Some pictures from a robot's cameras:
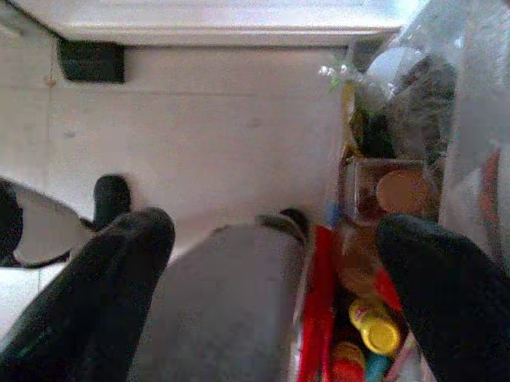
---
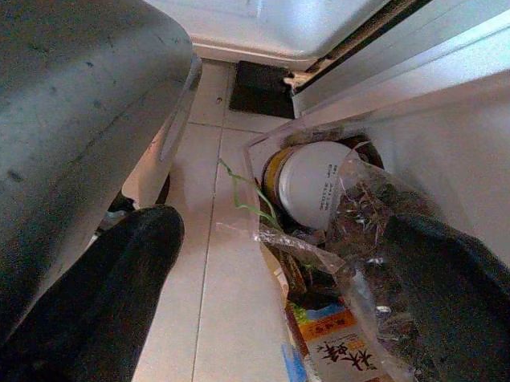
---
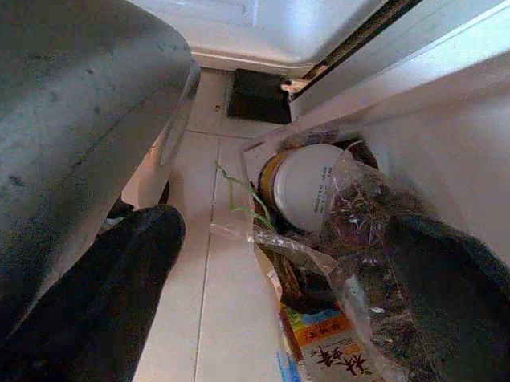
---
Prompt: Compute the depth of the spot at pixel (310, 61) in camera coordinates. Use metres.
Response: It's roughly 0.388 meters from the lens.

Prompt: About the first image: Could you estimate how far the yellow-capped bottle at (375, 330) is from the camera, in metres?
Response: About 0.349 meters.

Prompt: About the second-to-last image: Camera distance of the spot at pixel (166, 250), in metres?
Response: It's roughly 0.091 meters from the lens.

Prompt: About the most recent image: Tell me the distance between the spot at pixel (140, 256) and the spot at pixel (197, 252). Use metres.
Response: It comes to 0.499 meters.

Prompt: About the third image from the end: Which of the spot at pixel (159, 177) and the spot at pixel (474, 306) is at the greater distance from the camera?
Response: The spot at pixel (159, 177), by depth.

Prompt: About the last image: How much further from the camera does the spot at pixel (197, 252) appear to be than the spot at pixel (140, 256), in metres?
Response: by 0.485 meters

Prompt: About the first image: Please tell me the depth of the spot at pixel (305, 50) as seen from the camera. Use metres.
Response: Close to 0.608 meters.

